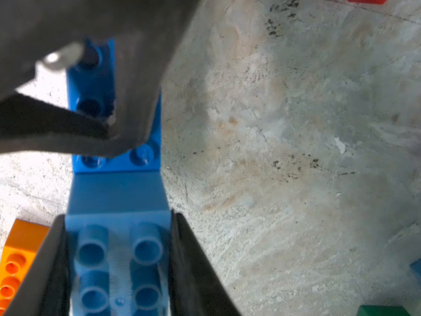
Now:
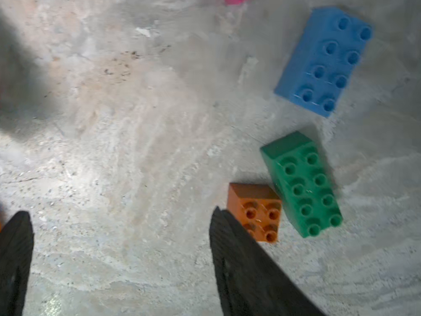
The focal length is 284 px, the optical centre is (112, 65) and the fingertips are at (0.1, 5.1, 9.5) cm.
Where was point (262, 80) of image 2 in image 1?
[409, 249]
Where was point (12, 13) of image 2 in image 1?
[219, 43]
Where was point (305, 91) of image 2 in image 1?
out of view
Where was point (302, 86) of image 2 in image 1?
out of view
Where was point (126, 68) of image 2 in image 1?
[297, 170]
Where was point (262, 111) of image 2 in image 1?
[388, 276]
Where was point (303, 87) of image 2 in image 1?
out of view
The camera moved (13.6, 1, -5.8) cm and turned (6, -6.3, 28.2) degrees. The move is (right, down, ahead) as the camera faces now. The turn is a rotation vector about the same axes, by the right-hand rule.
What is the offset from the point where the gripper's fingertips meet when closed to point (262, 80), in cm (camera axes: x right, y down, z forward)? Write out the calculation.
Same point in image 1: (409, 249)
Lens distortion: small
With the camera's turn undone = (409, 249) rotated by (-6, 6.3, -28.2) degrees = (577, 114)
Parallax in x = 577 - 262 = 315 px
Pixels from centre = 577 - 112 = 465 px
Depth = (focal length * move right - pixels from centre * move ahead) / parallax = (284 * 13.6 - 465 * (-5.8)) / 315 = (3862.4 - (-2697)) / 315 = 6559.4 / 315 = 20.8 cm
Right of the camera = (x - centre x) * depth / focal length = (262 - 112) * 20.8 / 284 = 11.0 cm
Down from the camera = (y - centre y) * depth / focal length = (80 - 65) * 20.8 / 284 = 1.1 cm
From the fingertips = (right, down, depth) - fingertips = (11.0, 1.1, 20.8) - (0.1, 5.1, 9.5) = (10.9, -4.0, 11.3) cm
If I closed now, would that point be between the fingertips? no
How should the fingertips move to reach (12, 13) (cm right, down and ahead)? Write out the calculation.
Same point in image 1: (219, 43)
Lens distortion: small
With the camera's turn undone = (219, 43) rotated by (-6, 6.3, -28.2) degrees = (236, 14)
Parallax in x = 236 - 12 = 224 px
Pixels from centre = 236 - 112 = 124 px
Depth = (focal length * move right - pixels from centre * move ahead) / parallax = (284 * 13.6 - 124 * (-5.8)) / 224 = (3862.4 - (-719.2)) / 224 = 4581.6 / 224 = 20.5 cm
Right of the camera ≈ -7.2 cm
Down from the camera ≈ -3.5 cm
From the fingertips = (right, down, depth) - fingertips = (-7.2, -3.5, 20.5) - (0.1, 5.1, 9.5) = (-7.3, -8.6, 11.0) cm
If I closed now, would that point be between the fingertips? no
